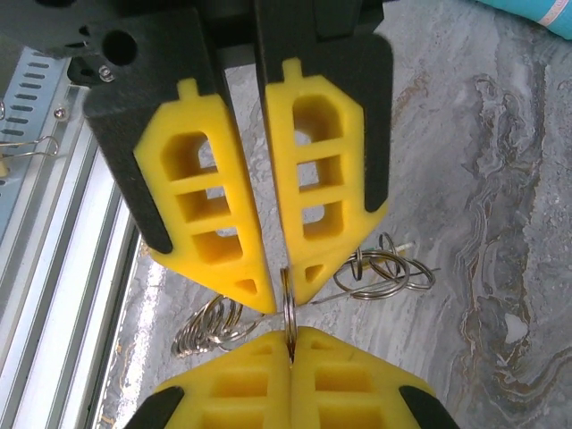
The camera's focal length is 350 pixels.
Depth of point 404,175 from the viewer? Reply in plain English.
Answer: The z-distance from the camera to point 404,175 is 29.1 centimeters.
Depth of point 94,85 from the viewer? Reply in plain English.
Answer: The z-distance from the camera to point 94,85 is 29.3 centimeters.
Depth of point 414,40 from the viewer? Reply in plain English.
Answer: The z-distance from the camera to point 414,40 is 32.9 centimeters.
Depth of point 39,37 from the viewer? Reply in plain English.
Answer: The z-distance from the camera to point 39,37 is 6.9 centimeters.
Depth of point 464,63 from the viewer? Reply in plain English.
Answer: The z-distance from the camera to point 464,63 is 32.5 centimeters.
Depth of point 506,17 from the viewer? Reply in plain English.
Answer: The z-distance from the camera to point 506,17 is 34.3 centimeters.
